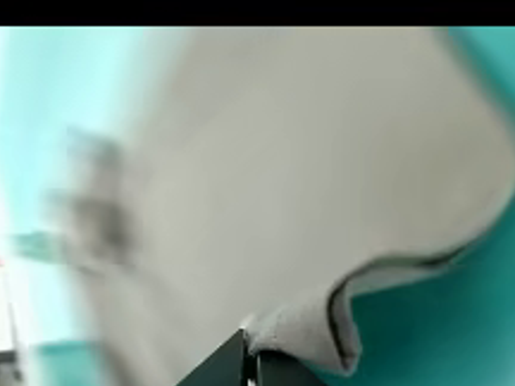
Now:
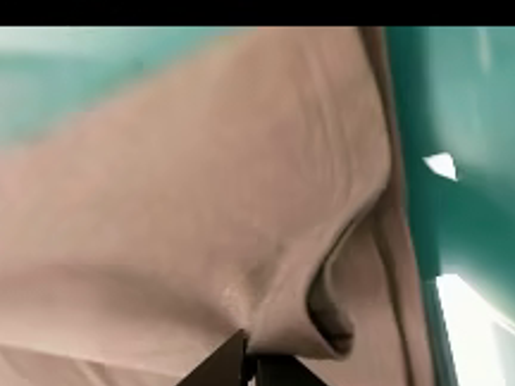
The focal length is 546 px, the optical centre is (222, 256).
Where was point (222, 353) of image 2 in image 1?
on the gripper
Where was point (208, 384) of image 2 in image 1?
on the gripper
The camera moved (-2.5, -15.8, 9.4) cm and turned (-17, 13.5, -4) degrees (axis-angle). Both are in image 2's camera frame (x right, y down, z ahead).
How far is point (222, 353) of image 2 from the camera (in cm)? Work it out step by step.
In image 1: it moves with the camera, so can't triangulate
Estimated depth ≈ 17.2 cm
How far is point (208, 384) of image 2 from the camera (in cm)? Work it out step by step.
In image 1: it moves with the camera, so can't triangulate
Estimated depth ≈ 14.6 cm
